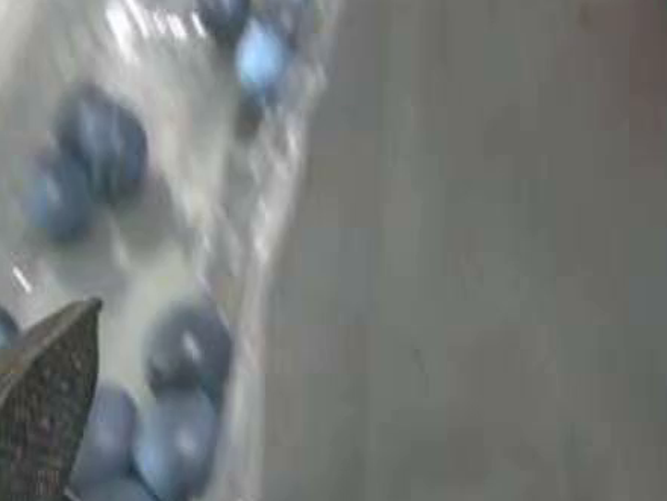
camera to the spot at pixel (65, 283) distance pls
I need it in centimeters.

~21.2 cm

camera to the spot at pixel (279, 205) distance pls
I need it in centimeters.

~22.6 cm

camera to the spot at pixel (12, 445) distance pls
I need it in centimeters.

~9.1 cm

